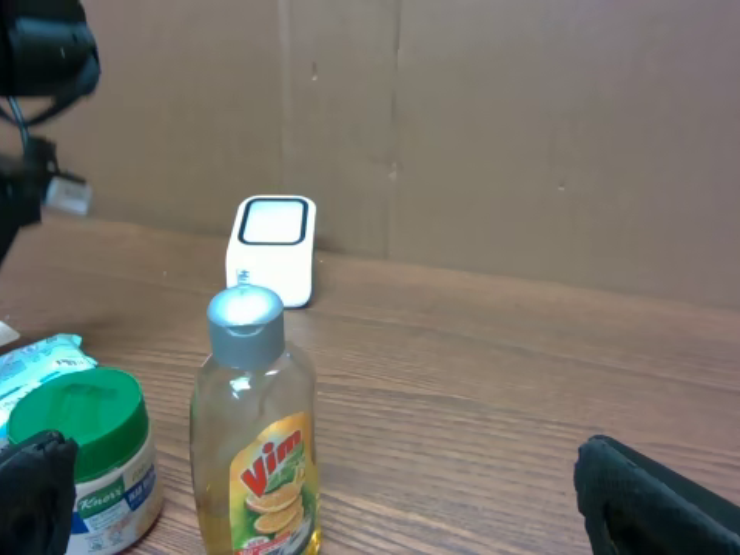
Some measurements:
- Which has the larger distance to the camera, the surface at 608,54 or the bottle @ 258,432?
- the surface at 608,54
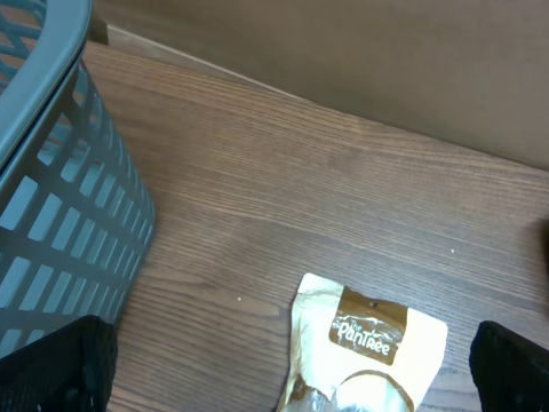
- Which has the larger distance to the camera, the surface at 233,129 or the surface at 443,391?
- the surface at 233,129
